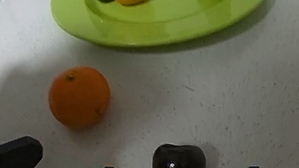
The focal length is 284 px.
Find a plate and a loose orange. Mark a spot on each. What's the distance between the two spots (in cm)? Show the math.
Plate: pixel (223, 20), depth ≈ 20.5 cm
Loose orange: pixel (80, 97), depth ≈ 16.0 cm
Gap in the image plane ≈ 10.8 cm
Depth gap = 20.5 - 16.0 = 4.5 cm
Total distance = √(gap in the image plane² + depth gap²) = √(10.8² + 4.5²) = 11.7 cm
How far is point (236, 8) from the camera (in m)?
0.214
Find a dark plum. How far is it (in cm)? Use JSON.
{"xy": [178, 167], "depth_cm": 13.7}
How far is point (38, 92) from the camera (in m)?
0.203
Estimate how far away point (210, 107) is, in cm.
18.2
